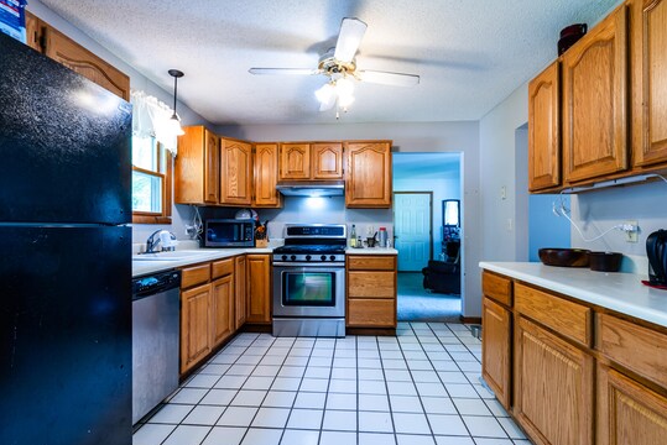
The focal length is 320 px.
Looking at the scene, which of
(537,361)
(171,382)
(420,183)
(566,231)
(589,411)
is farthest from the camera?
(420,183)

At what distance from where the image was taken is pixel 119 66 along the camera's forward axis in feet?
8.07

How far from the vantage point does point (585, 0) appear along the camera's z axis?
5.81ft

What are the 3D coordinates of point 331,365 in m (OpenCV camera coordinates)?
(-0.02, 1.15, 2.60)

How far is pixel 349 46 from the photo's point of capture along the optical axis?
1897 millimetres

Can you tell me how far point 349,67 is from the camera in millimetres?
2201

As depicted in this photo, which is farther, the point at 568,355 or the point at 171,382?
the point at 171,382

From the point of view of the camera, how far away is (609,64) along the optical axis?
1.45m

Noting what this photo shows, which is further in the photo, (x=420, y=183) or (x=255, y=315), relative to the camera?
(x=420, y=183)

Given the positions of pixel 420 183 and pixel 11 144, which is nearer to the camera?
pixel 11 144

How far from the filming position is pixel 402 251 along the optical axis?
7.62 metres

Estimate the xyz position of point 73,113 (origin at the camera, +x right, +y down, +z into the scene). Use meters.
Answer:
(-0.76, -0.32, 0.94)

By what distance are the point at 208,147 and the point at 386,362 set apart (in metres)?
2.68

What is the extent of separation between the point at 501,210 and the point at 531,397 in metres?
2.13

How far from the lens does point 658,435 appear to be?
901 mm

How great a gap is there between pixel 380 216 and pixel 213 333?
2.31 m

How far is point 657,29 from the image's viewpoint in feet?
3.98

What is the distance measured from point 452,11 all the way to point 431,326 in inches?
119

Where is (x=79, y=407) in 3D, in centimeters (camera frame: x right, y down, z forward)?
(-76, 55, 97)

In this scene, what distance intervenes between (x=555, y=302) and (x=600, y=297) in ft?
0.93

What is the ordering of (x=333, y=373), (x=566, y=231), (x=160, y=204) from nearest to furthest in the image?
(x=333, y=373) < (x=160, y=204) < (x=566, y=231)

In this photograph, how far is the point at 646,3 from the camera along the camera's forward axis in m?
1.25

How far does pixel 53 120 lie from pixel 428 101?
308 cm
